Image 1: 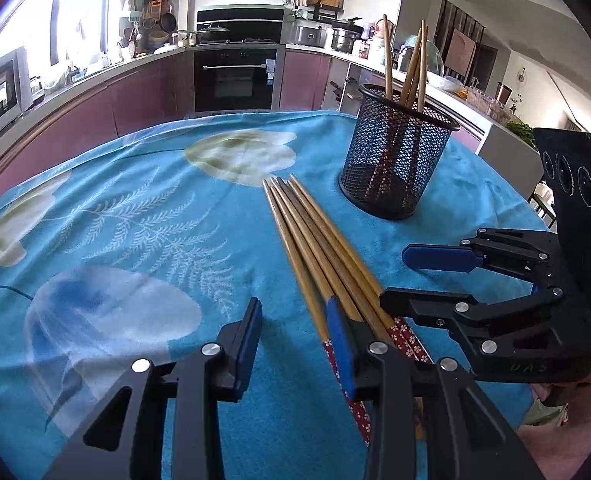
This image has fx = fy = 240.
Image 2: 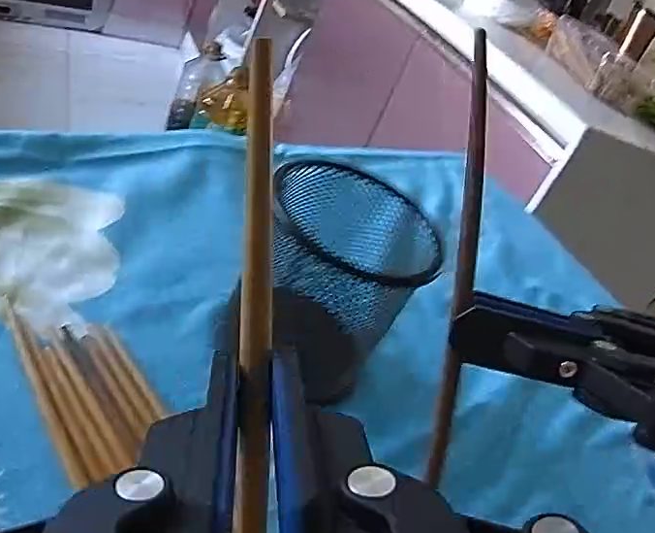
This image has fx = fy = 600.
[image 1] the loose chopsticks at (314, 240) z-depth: 166 mm.
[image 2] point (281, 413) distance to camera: 101 mm.
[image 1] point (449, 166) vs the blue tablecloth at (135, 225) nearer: The blue tablecloth at (135, 225).
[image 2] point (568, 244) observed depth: 885 mm.
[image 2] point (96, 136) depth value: 386 mm.
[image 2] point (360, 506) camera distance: 80 mm.
